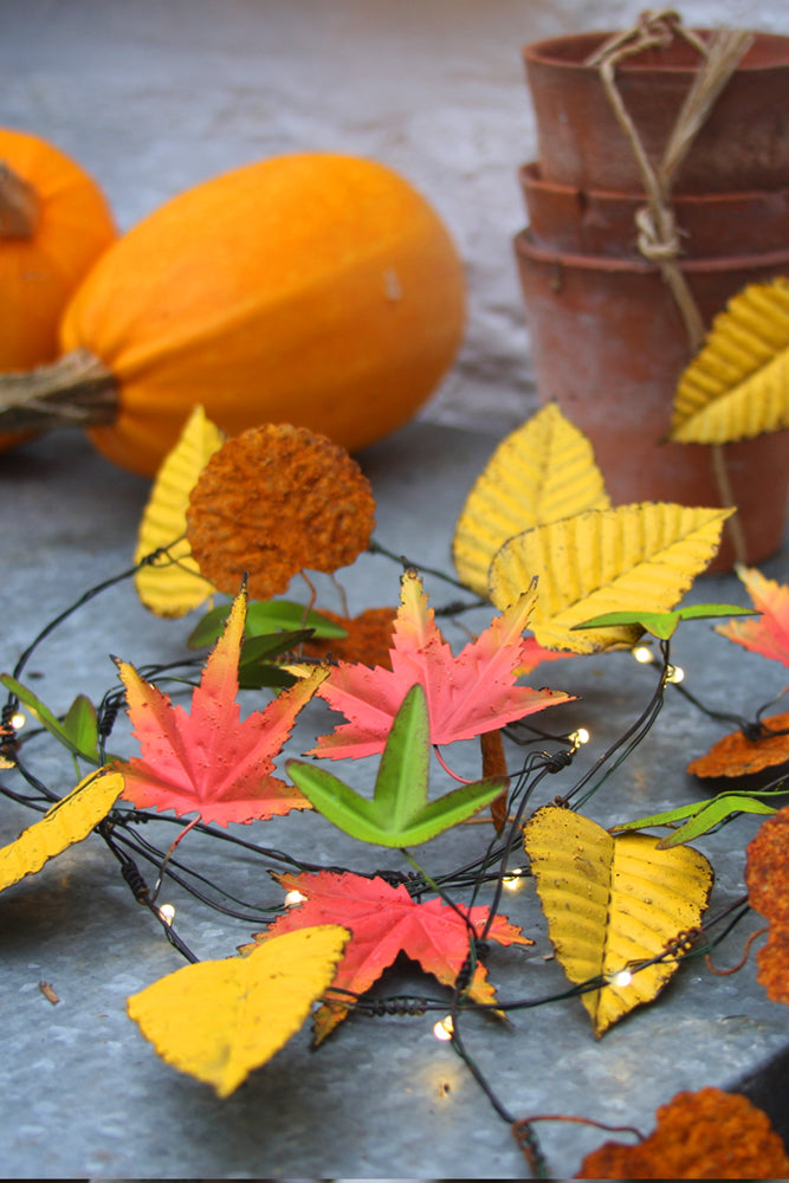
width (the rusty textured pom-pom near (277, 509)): 5 centimetres
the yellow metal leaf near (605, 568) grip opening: 4 centimetres
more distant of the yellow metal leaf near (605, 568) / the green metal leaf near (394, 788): the yellow metal leaf
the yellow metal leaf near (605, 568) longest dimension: 7 centimetres
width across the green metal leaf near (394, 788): 4 centimetres
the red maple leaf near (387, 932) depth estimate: 40 centimetres
